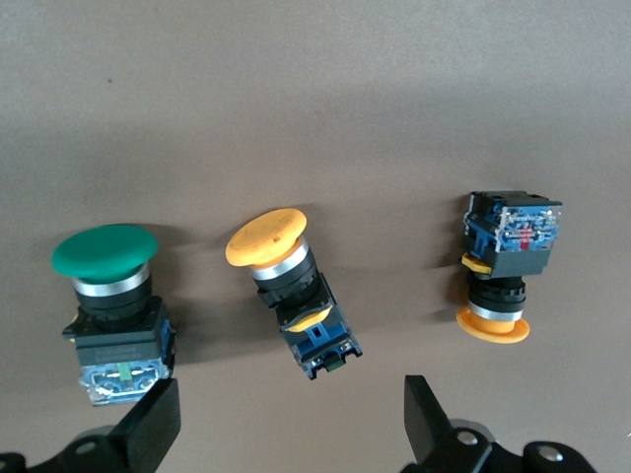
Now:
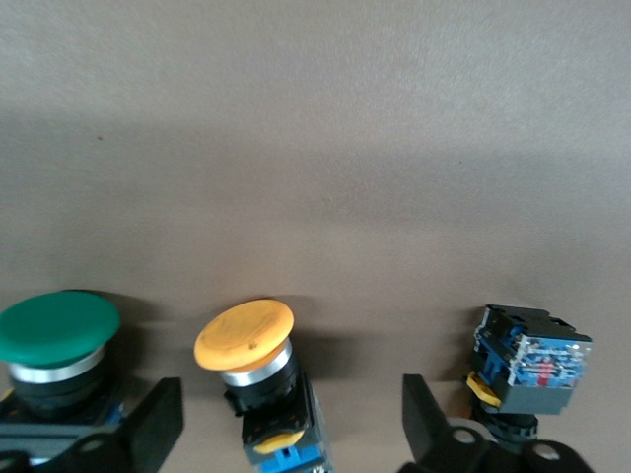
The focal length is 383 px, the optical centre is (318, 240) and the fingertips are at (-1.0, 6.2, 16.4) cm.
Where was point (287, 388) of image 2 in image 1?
[310, 277]
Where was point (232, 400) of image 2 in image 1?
[265, 294]
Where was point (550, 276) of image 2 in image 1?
[523, 158]
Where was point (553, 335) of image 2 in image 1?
[529, 204]
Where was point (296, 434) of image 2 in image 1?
[323, 312]
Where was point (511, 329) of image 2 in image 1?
[493, 206]
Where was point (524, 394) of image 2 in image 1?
[510, 259]
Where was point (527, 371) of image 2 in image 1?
[510, 237]
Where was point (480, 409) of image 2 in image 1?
[475, 280]
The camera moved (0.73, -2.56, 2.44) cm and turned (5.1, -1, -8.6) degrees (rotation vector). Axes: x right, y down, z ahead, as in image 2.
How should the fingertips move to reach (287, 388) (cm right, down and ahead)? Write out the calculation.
Match in image 1: (310, 277)
Lens distortion: small
With the camera's turn undone = (310, 277) rotated by (-5.1, 1, 8.6) degrees = (309, 311)
Parallax in y = 311 − 388 = -77 px
Pixels from centre = 311 − 240 = 71 px
Depth = (focal length × move down − pixels from centre × move ahead) ÷ parallax = (383 × (-2.56) − 71 × 2.44) ÷ (-77) = (-980.48 − 173.24) ÷ (-77) = -1153.72 ÷ (-77) = 15.0 cm
Right of the camera = (x − centre x) × depth ÷ focal length = (287 − 318) × 15.0 ÷ 383 = -1.2 cm
Down from the camera = (y − centre y) × depth ÷ focal length = (388 − 240) × 15.0 ÷ 383 = 5.8 cm
From the fingertips = (right, down, depth) − fingertips = (-1.2, 5.8, 15.0) − (-1.0, 6.2, 16.4) = (-0.2, -0.4, -1.4) cm
Between the fingers? yes
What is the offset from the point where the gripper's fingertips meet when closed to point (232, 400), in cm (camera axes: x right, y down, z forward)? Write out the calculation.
Match in image 1: (265, 294)
Lens distortion: small
With the camera's turn undone = (265, 294) rotated by (-5.1, 1, 8.6) degrees = (261, 321)
Parallax in y = 321 − 400 = -79 px
Pixels from centre = 321 − 240 = 81 px
Depth = (focal length × move down − pixels from centre × move ahead) ÷ parallax = (383 × (-2.56) − 81 × 2.44) ÷ (-79) = (-980.48 − 197.64) ÷ (-79) = -1178.12 ÷ (-79) = 14.9 cm
Right of the camera = (x − centre x) × depth ÷ focal length = (232 − 318) × 14.9 ÷ 383 = -3.3 cm
Down from the camera = (y − centre y) × depth ÷ focal length = (400 − 240) × 14.9 ÷ 383 = 6.2 cm
From the fingertips = (right, down, depth) − fingertips = (-3.3, 6.2, 14.9) − (-1.0, 6.2, 16.4) = (-2.3, 0.0, -1.5) cm
Between the fingers? maybe
